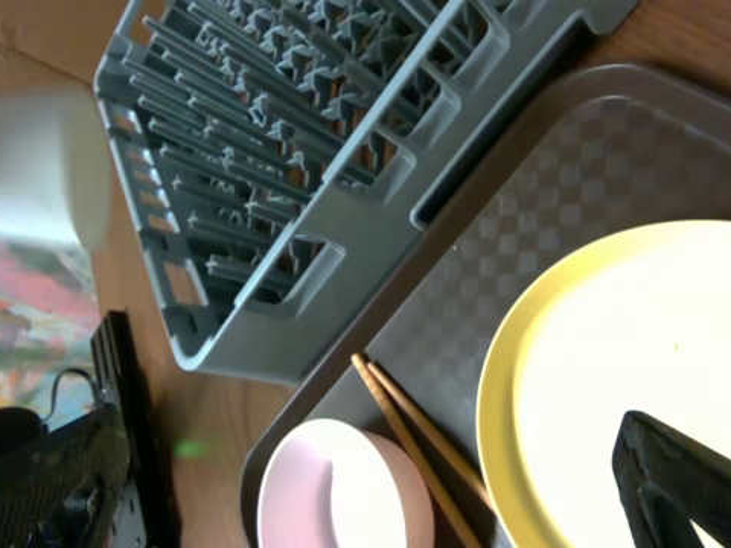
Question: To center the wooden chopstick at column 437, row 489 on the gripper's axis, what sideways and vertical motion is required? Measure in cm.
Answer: 4.2 cm right, then 16.4 cm down.

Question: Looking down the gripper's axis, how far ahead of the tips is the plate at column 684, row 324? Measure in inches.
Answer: 4.9 in.

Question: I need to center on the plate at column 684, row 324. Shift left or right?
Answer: Right.

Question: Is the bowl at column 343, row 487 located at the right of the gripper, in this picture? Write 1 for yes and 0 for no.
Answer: 0

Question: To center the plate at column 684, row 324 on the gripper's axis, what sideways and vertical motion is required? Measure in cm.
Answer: 14.7 cm right, then 4.5 cm down.

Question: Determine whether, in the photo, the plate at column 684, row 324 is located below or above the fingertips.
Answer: Above.

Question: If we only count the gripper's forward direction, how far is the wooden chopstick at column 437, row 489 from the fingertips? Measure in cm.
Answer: 13.8 cm.

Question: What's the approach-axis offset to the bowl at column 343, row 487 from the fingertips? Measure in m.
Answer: 0.173 m.

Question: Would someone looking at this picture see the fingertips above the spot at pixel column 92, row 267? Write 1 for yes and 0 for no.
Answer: 0.

